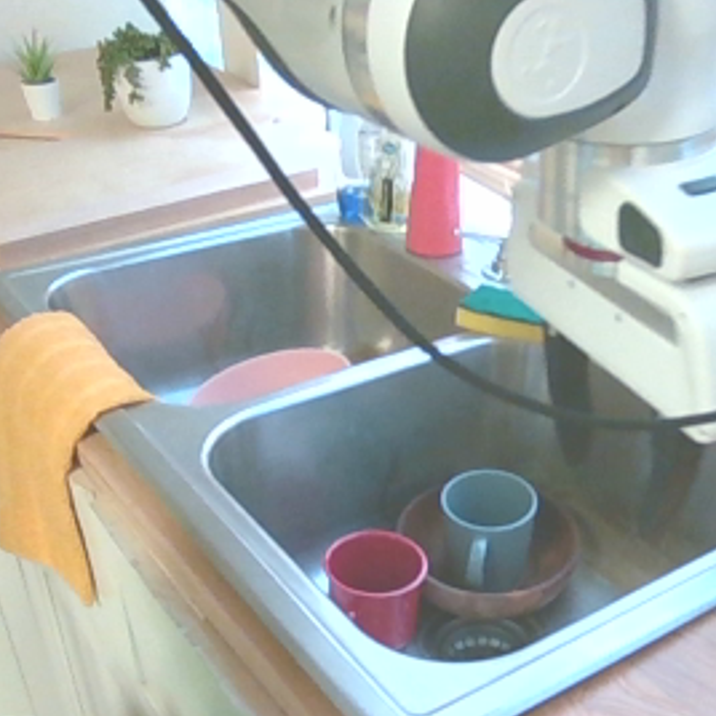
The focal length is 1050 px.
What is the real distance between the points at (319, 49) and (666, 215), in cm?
16.0
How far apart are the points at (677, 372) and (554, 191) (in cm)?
10.2
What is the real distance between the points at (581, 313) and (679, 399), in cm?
9.0
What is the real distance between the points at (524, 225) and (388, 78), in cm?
19.6
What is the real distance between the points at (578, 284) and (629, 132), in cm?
10.7
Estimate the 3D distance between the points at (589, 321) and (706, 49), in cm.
14.8
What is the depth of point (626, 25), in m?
0.391
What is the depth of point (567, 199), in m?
0.482
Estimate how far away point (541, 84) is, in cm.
38.6
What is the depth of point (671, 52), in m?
0.430
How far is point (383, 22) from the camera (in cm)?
38.9
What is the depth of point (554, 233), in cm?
56.0
